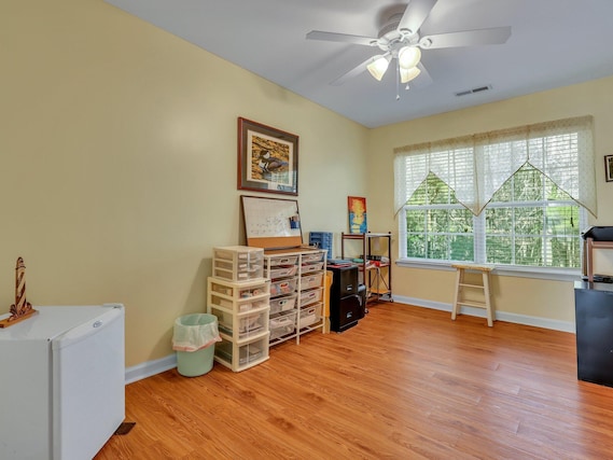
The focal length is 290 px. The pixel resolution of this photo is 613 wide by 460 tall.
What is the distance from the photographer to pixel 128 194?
6.56ft

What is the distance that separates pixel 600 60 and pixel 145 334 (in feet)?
14.6

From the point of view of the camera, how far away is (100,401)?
1.37 meters

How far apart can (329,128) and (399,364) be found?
9.24 feet

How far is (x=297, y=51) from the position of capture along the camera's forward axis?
245 centimetres

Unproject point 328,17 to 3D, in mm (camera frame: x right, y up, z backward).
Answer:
(146, 1487, -2054)

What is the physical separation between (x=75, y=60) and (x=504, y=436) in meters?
3.31

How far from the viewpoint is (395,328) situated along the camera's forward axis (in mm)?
3260

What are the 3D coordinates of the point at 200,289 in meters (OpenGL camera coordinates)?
(-0.90, -0.50, -2.44)

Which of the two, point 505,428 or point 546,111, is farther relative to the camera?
point 546,111

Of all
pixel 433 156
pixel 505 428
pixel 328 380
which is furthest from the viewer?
pixel 433 156

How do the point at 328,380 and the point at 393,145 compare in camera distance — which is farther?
the point at 393,145

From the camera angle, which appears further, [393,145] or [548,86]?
[393,145]

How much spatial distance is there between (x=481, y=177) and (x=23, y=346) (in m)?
4.31

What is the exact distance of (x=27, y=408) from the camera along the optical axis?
113 centimetres

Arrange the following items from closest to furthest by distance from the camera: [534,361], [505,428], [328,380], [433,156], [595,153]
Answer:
[505,428] < [328,380] < [534,361] < [595,153] < [433,156]

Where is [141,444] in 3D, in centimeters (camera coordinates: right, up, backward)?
(-84, -108, -144)

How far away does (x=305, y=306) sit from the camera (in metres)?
2.97

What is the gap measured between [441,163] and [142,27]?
3.58 metres

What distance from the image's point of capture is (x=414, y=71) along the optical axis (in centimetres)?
215

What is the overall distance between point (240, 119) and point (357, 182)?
217 cm

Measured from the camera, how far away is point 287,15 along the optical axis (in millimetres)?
2031

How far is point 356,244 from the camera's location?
4345mm
